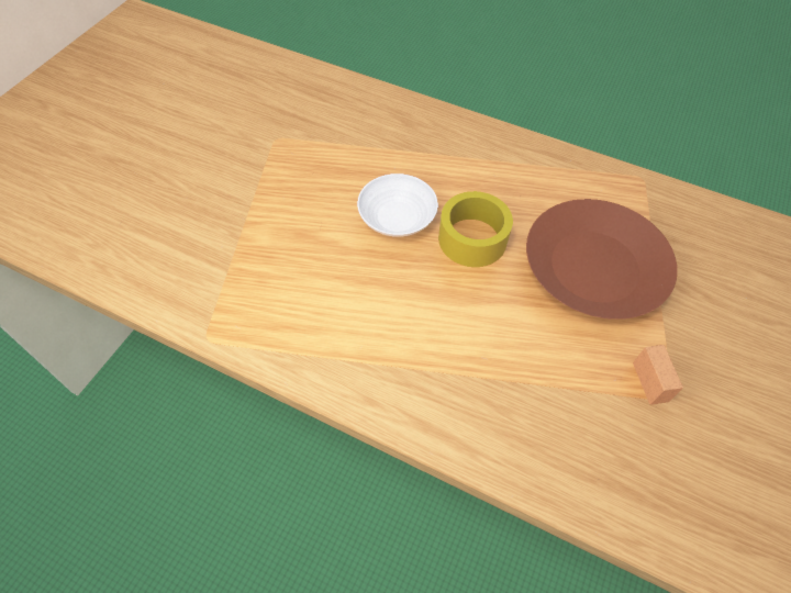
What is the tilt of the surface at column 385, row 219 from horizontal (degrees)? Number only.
2
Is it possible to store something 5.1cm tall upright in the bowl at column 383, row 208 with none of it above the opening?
No.
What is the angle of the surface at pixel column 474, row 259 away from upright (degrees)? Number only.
0
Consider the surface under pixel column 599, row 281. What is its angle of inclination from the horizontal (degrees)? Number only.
0
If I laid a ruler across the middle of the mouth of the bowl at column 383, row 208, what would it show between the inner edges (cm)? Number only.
11.2
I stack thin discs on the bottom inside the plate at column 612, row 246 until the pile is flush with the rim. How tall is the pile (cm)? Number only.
2.5
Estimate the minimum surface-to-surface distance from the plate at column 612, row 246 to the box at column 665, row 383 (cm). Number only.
5.0
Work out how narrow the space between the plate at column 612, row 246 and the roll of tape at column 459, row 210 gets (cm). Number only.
2.4
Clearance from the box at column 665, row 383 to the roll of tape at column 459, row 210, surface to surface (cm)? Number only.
22.5
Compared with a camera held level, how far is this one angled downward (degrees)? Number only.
57
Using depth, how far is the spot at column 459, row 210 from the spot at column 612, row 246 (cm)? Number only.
22.7
